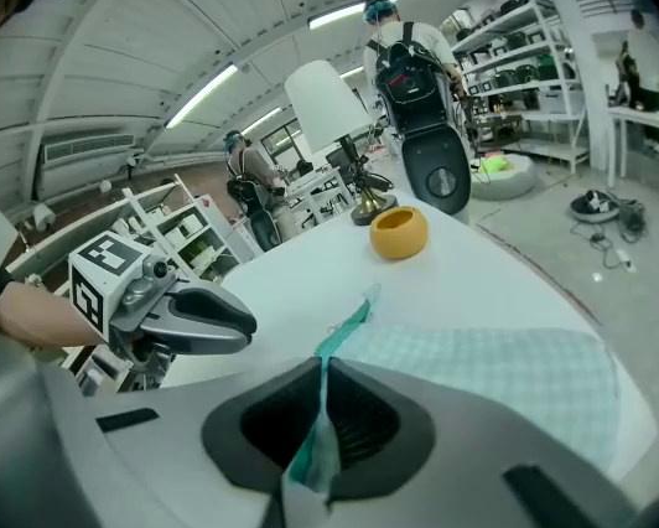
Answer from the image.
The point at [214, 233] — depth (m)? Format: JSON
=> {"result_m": 2.70}
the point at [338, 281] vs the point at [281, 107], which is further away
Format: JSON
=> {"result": "point at [281, 107]"}
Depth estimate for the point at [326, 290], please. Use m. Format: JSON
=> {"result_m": 0.32}
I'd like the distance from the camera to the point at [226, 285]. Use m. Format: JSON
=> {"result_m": 0.61}
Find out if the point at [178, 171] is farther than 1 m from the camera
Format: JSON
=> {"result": true}
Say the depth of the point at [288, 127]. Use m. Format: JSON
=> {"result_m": 4.34}
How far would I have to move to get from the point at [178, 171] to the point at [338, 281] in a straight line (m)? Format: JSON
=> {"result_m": 4.42}
